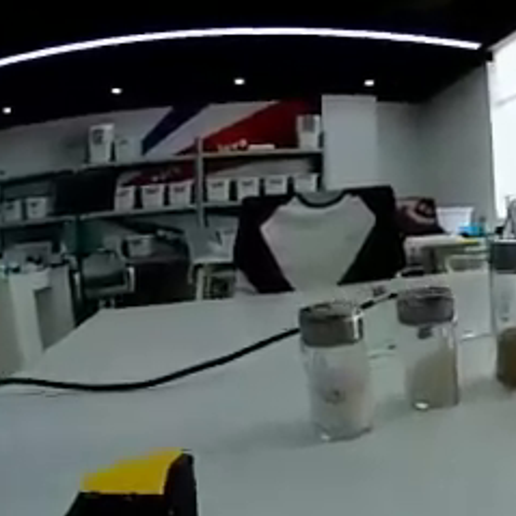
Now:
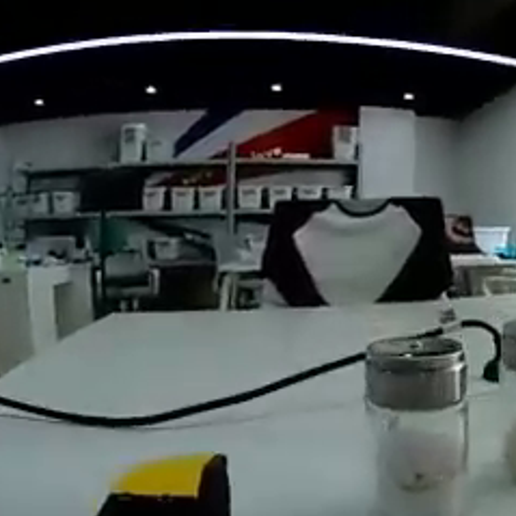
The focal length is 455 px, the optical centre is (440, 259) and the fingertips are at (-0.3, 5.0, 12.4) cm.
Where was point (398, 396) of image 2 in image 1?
[322, 337]
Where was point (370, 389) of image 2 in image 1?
[303, 335]
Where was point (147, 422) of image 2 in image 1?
[150, 384]
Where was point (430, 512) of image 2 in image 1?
[347, 417]
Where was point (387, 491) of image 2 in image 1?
[318, 407]
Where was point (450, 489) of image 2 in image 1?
[361, 402]
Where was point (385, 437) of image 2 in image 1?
[315, 368]
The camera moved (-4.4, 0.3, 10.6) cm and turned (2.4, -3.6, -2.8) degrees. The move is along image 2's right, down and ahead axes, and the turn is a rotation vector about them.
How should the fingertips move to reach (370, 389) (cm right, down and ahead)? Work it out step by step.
Same point in image 1: (303, 335)
Lens distortion: small
Without the rotation = (303, 335) rotated by (-2.4, 3.6, 2.8) degrees = (329, 347)
Parallax in y = 347 − 389 = -42 px
Pixels from centre = 347 − 259 = 88 px
Depth = (focal length × move down − pixels from centre × move ahead) ÷ parallax = (455 × 0.3 − 88 × 10.6) ÷ (-42) = (136.5 − 932.8) ÷ (-42) = -796.3 ÷ (-42) = 19.0 cm
Right of the camera ≈ -3.0 cm
Down from the camera ≈ 5.7 cm
From the fingertips = (right, down, depth) − fingertips = (-3.0, 5.7, 19.0) − (-0.3, 5.0, 12.4) = (-2.7, 0.7, 6.6) cm
Is that point where the fingertips would close? no
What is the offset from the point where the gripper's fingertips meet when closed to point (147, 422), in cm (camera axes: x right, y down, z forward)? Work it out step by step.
Same point in image 1: (150, 384)
Lens distortion: too large to triangulate
Depth ≈ 26.5 cm
Right of the camera ≈ -21.3 cm
Down from the camera ≈ 11.8 cm
From the fingertips = (right, down, depth) − fingertips = (-21.3, 11.8, 26.5) − (-0.3, 5.0, 12.4) = (-21.0, 6.8, 14.1) cm
Is that point where the fingertips would close? no
